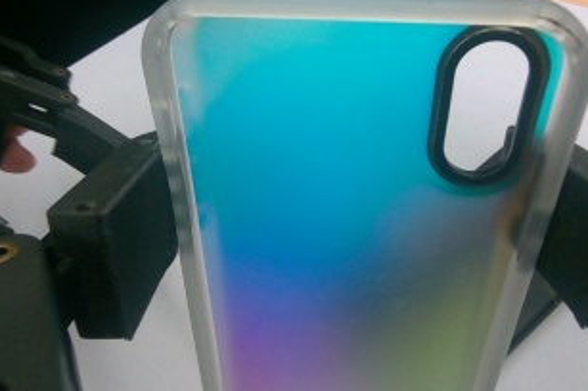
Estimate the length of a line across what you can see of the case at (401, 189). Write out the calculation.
Physical span ≈ 7.8 cm
Opposite edges: (171, 189), (560, 189)
Apparent span = 560 - 171 = 389 px
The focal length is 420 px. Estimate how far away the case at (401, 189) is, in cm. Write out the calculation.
Distance from the camera = focal length * physical span / apparent span = 420 * 7.8 / 389 = 8.4 cm
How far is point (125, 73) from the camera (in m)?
0.412
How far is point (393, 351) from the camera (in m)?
0.102
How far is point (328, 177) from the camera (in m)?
0.083
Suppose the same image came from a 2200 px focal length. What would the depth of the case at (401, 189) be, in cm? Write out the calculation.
Distance from the camera = focal length * physical span / apparent span = 2200 * 7.8 / 389 = 44.1 cm
